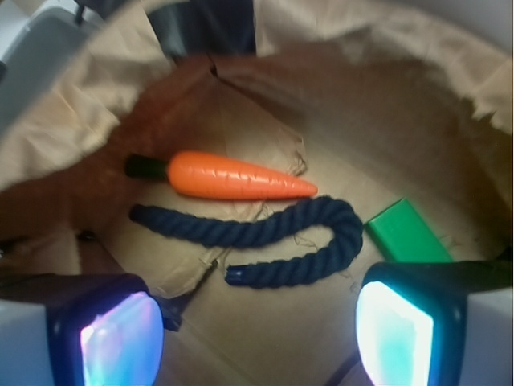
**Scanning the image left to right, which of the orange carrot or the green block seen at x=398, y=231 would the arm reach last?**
The green block.

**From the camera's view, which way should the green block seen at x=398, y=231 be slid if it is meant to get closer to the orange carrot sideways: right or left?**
Left.

